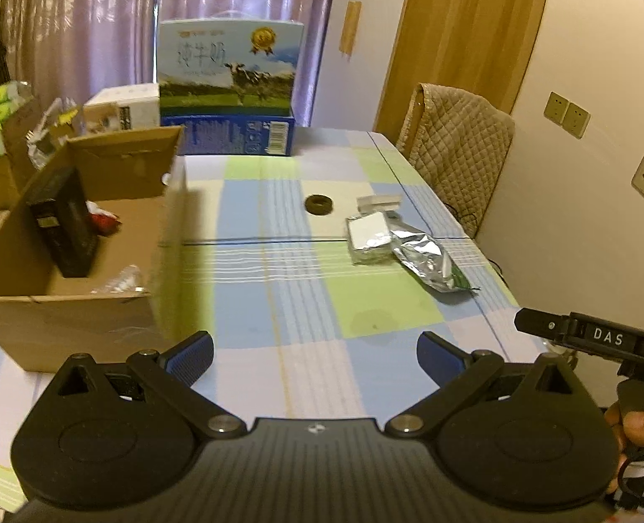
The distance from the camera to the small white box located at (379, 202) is 49.3cm.
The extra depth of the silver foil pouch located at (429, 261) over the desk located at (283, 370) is 12.4cm.
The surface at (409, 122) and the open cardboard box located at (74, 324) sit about 90.1cm from each other.
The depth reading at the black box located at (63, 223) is 27.6cm.
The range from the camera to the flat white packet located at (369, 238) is 44.7cm.
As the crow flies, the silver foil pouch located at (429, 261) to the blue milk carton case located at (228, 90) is 48.2cm.
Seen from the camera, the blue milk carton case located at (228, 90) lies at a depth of 52.3cm.
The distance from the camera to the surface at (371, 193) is 60.1cm.
